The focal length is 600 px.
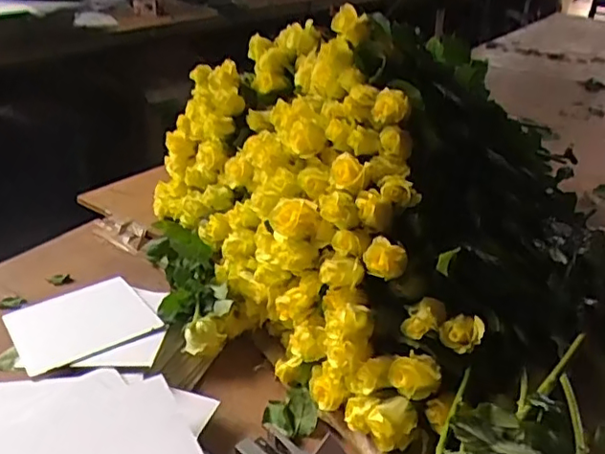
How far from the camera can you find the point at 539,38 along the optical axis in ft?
7.390

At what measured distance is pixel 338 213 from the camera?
654 millimetres

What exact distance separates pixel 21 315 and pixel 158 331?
0.185m

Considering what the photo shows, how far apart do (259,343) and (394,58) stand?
1.354ft

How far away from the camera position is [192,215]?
939 millimetres

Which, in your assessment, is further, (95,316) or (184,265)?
(184,265)

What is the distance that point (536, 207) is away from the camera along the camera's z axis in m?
0.816

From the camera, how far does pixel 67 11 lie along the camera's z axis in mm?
2397

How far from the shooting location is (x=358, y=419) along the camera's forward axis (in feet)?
2.021

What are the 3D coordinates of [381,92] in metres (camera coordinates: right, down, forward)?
(0.097, -0.164, 0.731)

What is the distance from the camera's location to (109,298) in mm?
794

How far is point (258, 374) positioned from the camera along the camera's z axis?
0.709m

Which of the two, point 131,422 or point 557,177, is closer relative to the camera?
point 131,422

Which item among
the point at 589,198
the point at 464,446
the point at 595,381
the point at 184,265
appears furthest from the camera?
the point at 589,198

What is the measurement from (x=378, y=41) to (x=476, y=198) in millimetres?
246

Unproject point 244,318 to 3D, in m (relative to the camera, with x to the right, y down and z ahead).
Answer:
(-0.074, 0.117, 0.764)

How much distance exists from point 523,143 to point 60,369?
2.320 ft

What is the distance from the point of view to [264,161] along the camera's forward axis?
2.499 ft

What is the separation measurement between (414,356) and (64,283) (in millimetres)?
555

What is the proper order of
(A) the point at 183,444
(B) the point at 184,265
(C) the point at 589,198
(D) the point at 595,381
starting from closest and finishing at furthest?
1. (A) the point at 183,444
2. (D) the point at 595,381
3. (B) the point at 184,265
4. (C) the point at 589,198

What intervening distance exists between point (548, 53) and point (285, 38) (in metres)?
1.665

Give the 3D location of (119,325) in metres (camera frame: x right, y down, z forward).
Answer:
(-0.225, 0.121, 0.735)

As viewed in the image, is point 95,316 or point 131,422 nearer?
point 131,422
